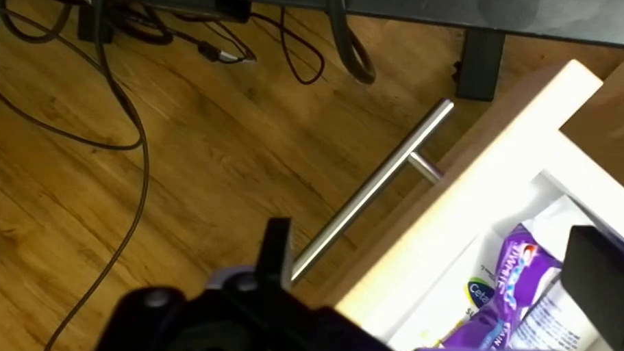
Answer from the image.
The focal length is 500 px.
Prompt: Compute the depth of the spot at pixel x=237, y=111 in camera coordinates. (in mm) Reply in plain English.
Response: I'd estimate 1063 mm.

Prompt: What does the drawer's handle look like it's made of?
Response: It looks like it's made of shiny, silver-coloured metal.

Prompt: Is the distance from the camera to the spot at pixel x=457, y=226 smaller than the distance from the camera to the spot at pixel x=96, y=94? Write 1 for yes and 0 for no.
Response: 1

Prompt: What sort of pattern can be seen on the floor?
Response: A wood grain pattern

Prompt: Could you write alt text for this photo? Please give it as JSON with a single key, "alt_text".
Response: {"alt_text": "View down at an open drawer holding a purple package and other items, with black cables hanging over a wood-look floor."}

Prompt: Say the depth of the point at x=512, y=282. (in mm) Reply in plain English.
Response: The depth is 301 mm.

